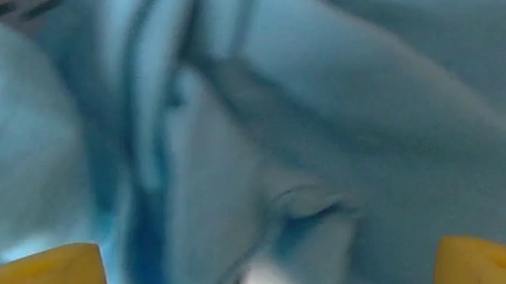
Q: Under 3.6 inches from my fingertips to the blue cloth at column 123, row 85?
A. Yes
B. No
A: A
